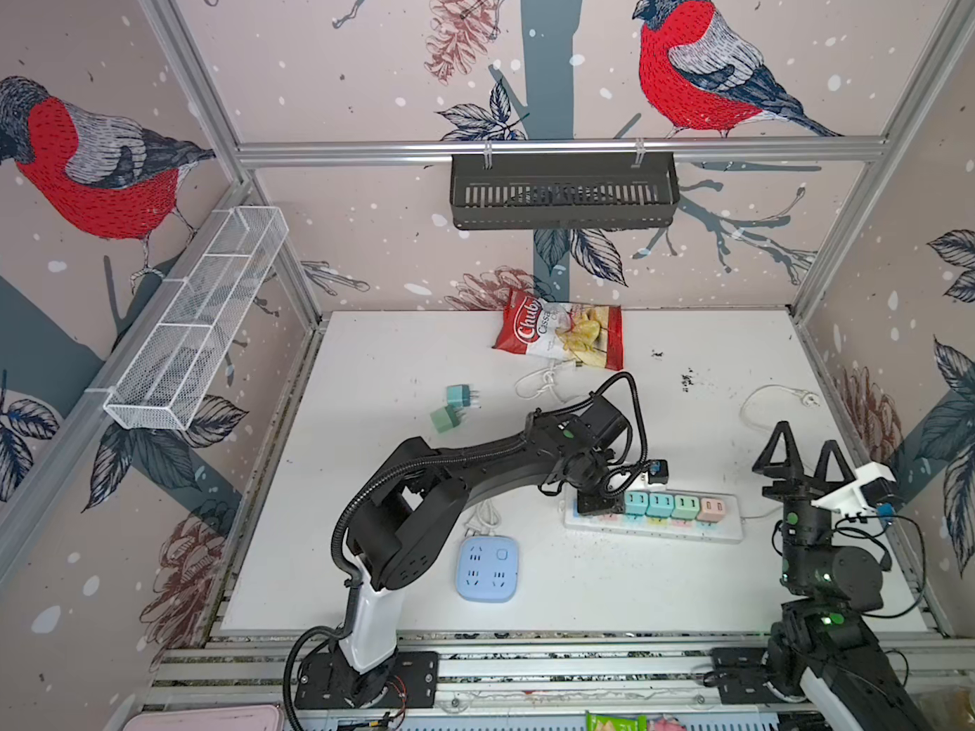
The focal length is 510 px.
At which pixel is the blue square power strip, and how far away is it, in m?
(487, 570), 0.826 m
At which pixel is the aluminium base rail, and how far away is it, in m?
(493, 703), 0.733 m
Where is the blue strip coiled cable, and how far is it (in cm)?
(476, 525), 88.8 cm
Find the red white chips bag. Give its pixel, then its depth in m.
(593, 336), 1.153 m
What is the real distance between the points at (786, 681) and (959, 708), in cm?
21.5
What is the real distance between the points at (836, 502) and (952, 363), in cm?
35.9
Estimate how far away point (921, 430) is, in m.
0.872
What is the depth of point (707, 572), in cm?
85.5
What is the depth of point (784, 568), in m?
0.661
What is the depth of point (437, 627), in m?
0.811
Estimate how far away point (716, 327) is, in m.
1.211
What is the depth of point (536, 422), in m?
0.676
